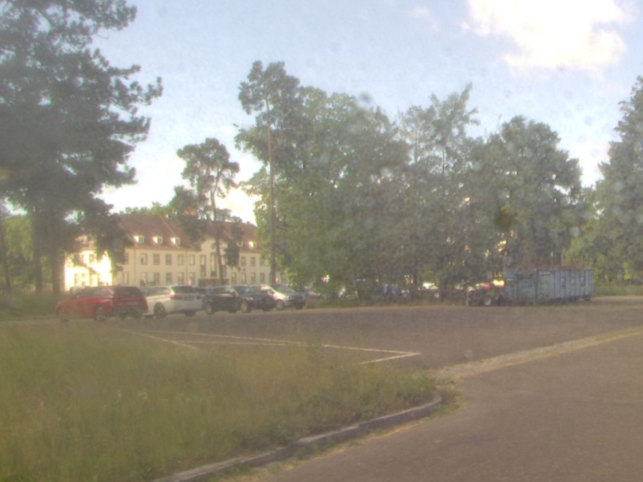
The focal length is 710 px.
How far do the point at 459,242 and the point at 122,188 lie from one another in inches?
591

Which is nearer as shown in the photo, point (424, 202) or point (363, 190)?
point (424, 202)

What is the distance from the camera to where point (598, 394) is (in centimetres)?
887

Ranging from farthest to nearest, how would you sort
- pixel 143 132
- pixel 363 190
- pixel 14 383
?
pixel 363 190
pixel 143 132
pixel 14 383

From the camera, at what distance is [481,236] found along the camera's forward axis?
118 ft

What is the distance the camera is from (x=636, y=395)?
859 centimetres

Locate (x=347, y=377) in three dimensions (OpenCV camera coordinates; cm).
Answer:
(34, 161, 879)

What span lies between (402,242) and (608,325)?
14298 millimetres

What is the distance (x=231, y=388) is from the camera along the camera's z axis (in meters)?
8.22

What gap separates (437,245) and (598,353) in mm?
21425

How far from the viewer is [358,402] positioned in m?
7.97

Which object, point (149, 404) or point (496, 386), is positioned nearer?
point (149, 404)

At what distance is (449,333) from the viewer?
18404 millimetres

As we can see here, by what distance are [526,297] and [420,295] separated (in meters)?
6.83

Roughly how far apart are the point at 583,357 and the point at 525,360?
3.71 feet

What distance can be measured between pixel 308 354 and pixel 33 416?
3556 mm

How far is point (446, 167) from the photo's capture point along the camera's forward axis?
33634 mm

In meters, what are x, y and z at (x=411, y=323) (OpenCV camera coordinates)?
(2.78, 2.44, 21.70)

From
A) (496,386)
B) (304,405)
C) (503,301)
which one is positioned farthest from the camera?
(503,301)

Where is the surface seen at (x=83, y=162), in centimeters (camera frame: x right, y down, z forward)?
(-671, -215, 2236)

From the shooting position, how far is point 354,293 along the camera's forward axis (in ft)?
120

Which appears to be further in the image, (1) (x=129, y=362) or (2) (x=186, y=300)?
(2) (x=186, y=300)

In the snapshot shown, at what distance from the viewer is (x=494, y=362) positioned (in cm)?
1340
